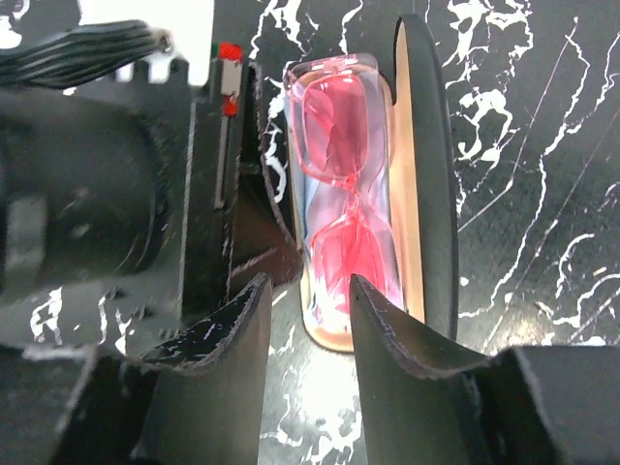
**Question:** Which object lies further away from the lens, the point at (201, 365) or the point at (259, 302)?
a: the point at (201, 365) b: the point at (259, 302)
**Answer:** b

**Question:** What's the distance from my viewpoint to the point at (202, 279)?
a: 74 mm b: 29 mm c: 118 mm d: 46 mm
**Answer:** c

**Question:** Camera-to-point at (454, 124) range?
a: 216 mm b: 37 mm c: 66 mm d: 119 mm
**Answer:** a

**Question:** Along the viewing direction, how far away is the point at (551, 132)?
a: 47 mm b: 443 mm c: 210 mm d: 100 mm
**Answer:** c

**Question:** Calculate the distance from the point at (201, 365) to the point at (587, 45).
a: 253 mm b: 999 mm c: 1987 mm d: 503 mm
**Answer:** a

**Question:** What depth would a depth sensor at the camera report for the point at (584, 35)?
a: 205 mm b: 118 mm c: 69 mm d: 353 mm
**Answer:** a

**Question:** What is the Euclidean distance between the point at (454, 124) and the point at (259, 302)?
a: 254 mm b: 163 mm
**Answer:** b

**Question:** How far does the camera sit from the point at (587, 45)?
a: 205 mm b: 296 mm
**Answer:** a

